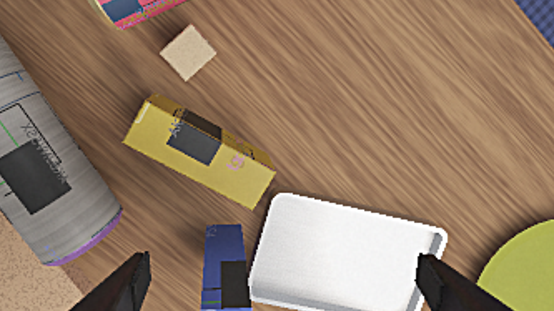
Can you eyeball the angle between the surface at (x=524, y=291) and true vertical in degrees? around 90°
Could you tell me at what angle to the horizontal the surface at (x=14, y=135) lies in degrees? around 32°
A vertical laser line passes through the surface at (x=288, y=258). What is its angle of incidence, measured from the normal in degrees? around 0°
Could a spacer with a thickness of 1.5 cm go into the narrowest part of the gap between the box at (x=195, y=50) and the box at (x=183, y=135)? yes
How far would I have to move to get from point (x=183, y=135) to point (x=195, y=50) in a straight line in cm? around 4.9 cm
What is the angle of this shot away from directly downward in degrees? around 18°
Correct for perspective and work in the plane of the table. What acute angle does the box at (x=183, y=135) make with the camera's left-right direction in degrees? around 31°
